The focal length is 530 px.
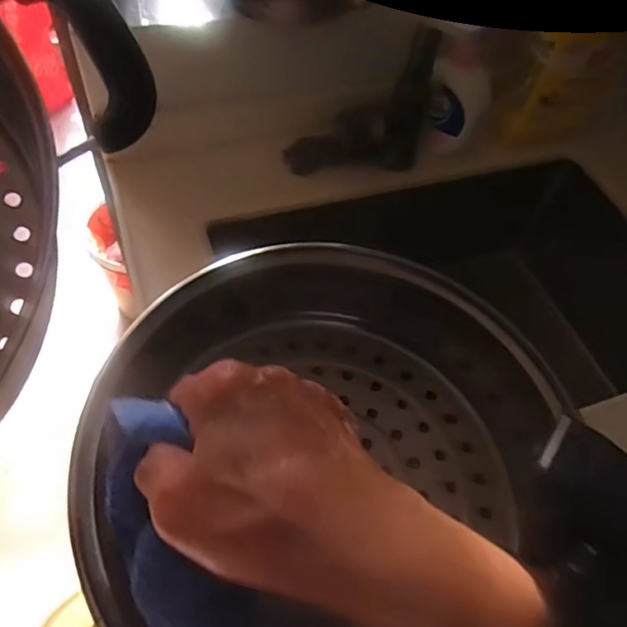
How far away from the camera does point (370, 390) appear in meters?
0.382

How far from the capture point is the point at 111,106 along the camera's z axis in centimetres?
21.3

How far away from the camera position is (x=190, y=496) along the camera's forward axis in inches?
6.84

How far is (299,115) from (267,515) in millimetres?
606

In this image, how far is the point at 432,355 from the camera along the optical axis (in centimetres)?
43.2

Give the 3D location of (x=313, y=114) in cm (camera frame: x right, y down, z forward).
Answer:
(0.1, -25.5, 68.4)

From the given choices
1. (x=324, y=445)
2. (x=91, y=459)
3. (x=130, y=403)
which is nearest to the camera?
(x=324, y=445)

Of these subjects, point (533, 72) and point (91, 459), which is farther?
point (533, 72)

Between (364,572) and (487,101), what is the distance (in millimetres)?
637

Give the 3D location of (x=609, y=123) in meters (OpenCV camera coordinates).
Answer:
(0.400, -0.257, 0.722)

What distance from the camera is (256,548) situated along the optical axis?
163mm

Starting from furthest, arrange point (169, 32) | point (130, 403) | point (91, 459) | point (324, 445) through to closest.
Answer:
point (169, 32), point (91, 459), point (130, 403), point (324, 445)

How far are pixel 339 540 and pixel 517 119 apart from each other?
0.685 meters

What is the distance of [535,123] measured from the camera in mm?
712

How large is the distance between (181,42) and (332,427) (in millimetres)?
566

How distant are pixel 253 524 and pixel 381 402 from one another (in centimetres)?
22.6

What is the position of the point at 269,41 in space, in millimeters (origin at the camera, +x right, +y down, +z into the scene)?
(-53, -327, 642)

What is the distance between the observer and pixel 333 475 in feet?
0.574

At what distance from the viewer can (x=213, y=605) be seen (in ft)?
0.618

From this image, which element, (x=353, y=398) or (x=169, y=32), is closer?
(x=353, y=398)

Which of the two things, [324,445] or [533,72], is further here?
[533,72]

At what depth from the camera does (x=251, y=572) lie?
16.5 cm
